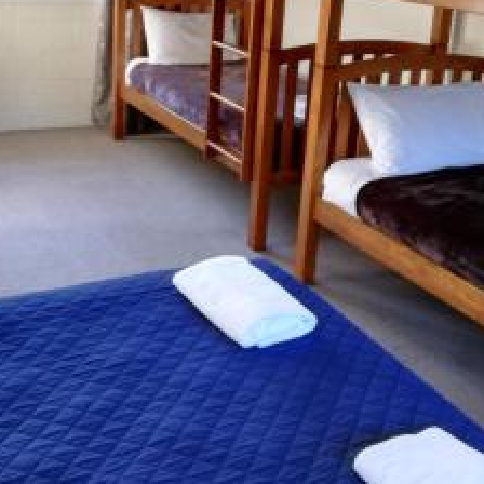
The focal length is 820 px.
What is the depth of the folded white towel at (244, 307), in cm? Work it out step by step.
Edges: (197, 262), (289, 341)
Physical size ~ 26.8 cm
Size in pixels = sqrt((289 - 197)**2 + (341 - 262)**2) = 121 px
Distance = focal length * physical size / size in pixels = 820 * 26.8 / 121 = 181.6 cm
